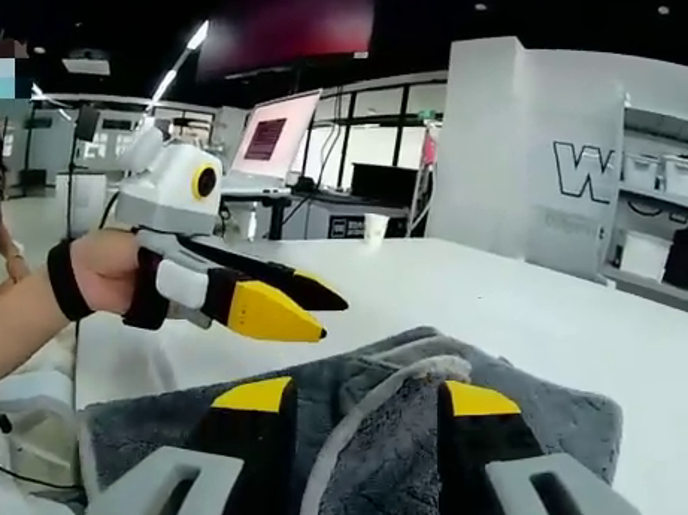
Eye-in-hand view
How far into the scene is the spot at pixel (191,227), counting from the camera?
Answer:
roughly 22.1 centimeters
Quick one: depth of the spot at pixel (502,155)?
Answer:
roughly 235.8 centimeters
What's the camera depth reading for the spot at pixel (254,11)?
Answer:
roughly 63.1 centimeters
